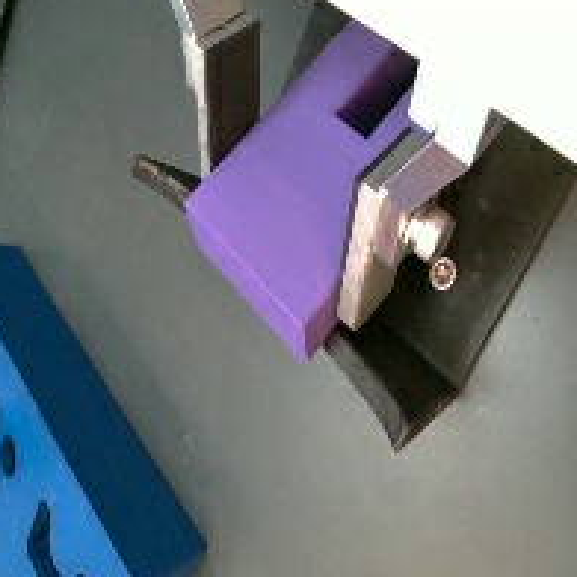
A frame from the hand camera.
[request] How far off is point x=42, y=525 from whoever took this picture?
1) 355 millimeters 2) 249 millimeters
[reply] 2) 249 millimeters
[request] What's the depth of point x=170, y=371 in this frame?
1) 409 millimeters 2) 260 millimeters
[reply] 2) 260 millimeters
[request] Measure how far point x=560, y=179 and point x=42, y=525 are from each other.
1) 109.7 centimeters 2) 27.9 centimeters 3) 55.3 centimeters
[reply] 2) 27.9 centimeters
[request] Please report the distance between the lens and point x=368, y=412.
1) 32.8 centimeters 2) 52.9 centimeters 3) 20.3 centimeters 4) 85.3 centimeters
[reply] 3) 20.3 centimeters
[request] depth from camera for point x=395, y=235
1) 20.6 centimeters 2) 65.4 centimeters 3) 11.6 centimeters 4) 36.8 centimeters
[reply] 3) 11.6 centimeters
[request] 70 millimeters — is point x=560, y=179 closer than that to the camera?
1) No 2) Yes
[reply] 1) No
